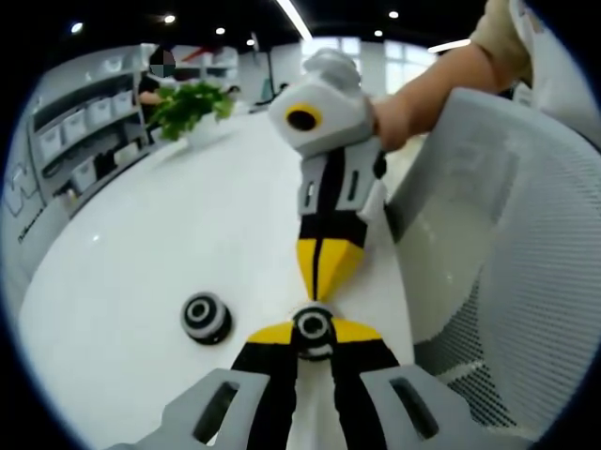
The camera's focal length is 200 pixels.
What's the distance from my viewpoint to the held wheel at [313, 329]? No need to be exact.
12 cm

Taking the spot at [185, 331] as the closer one, how much farther is the spot at [238, 180]? No need to be exact.
23 cm

What depth would a depth sensor at the camera report for the spot at [165, 95]? No need to be exact.
49 cm

Distance of the spot at [251, 180] relative to the held wheel at [313, 329]? No need to be exact.
29 cm

Find how much deeper the spot at [206, 72] is than the spot at [146, 263] in this image. No need to be exact.
196 cm

